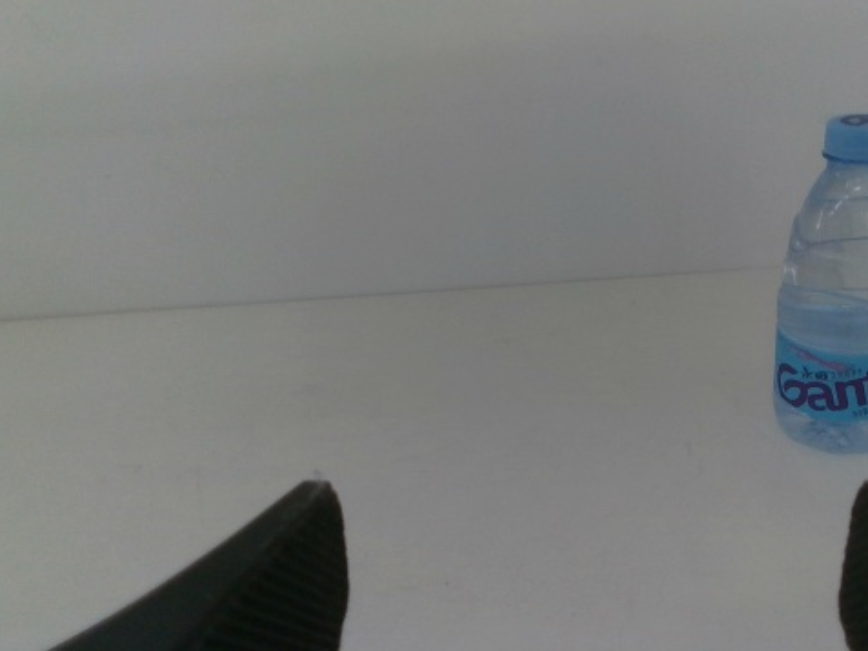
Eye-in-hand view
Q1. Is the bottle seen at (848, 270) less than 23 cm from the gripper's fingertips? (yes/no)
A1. No

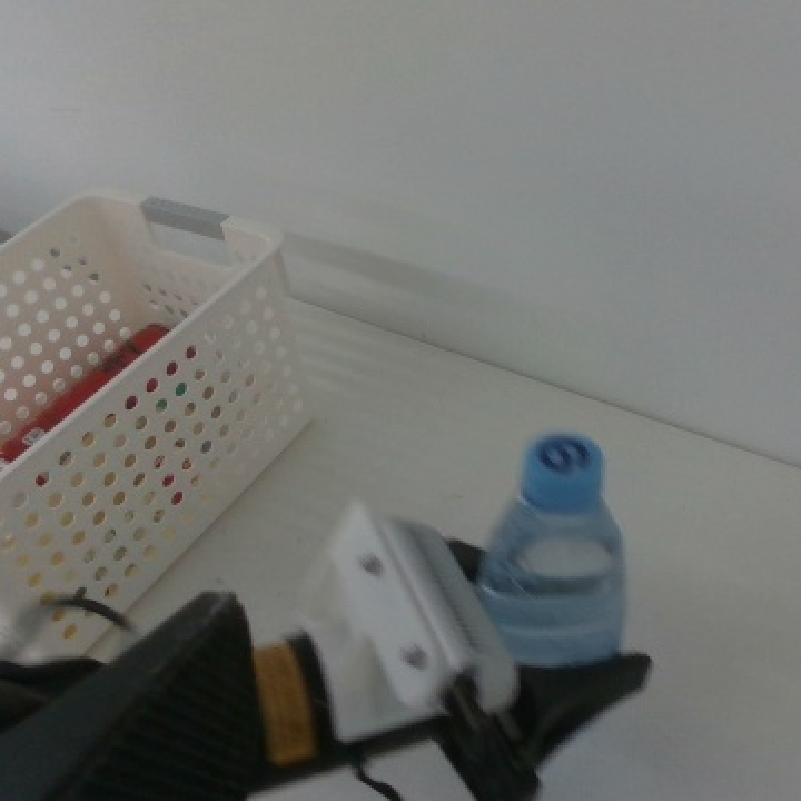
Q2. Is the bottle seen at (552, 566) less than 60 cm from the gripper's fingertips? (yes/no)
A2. Yes

